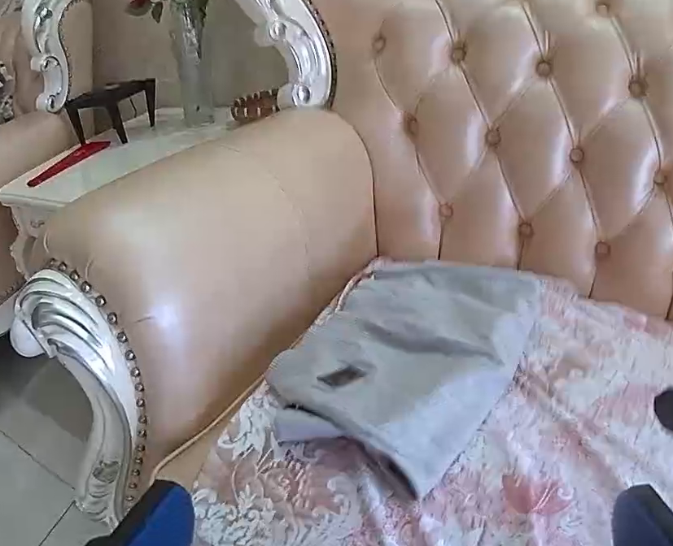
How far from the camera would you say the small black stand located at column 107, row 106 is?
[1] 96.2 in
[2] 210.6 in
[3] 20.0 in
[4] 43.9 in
[4]
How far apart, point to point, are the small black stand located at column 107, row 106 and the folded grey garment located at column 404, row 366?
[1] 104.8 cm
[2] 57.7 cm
[1]
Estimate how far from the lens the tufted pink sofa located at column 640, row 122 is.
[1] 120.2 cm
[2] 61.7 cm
[2]
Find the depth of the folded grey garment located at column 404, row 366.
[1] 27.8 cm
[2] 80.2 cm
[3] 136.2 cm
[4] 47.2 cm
[4]
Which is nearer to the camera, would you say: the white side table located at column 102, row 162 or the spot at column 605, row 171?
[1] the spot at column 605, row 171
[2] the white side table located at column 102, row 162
[1]
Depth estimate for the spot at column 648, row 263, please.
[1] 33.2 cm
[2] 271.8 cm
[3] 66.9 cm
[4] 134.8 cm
[3]
